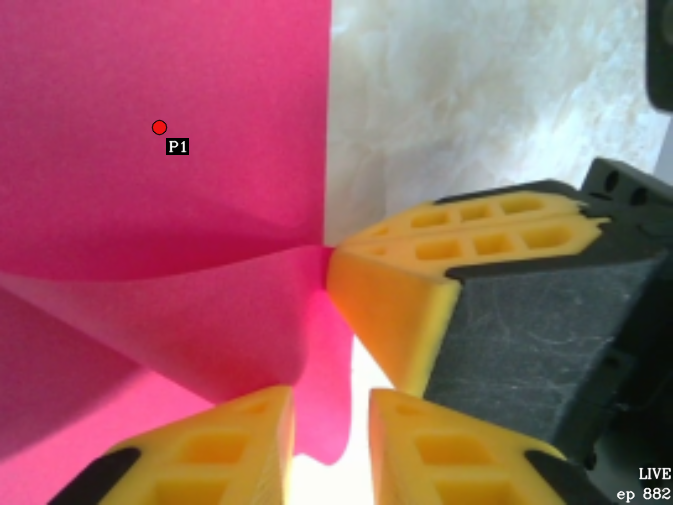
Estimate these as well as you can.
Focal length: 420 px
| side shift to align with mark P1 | 4 cm to the left |
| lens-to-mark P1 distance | 8 cm |
